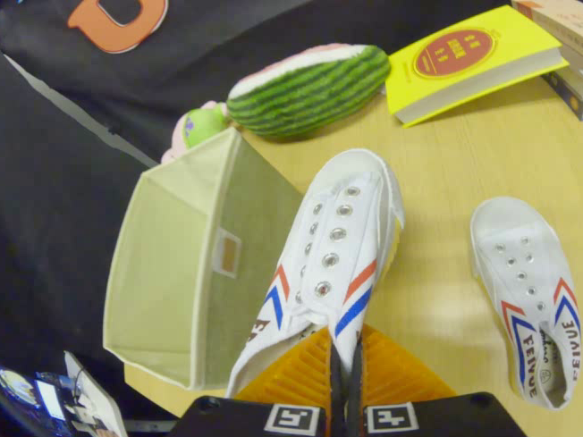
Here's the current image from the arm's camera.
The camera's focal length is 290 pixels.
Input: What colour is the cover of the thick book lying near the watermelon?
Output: The book's cover is yellow with a red emblem.
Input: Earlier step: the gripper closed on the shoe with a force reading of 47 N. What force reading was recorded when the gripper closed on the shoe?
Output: 47 N
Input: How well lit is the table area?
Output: Brightly lit
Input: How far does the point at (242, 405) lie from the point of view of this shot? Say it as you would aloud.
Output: Three inches.
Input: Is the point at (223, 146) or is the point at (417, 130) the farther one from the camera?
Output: The point at (417, 130).
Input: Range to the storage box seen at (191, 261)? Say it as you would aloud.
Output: Sixteen inches.
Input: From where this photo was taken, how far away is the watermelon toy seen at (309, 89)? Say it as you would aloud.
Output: Fifteen inches.
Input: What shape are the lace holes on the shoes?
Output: Small and round
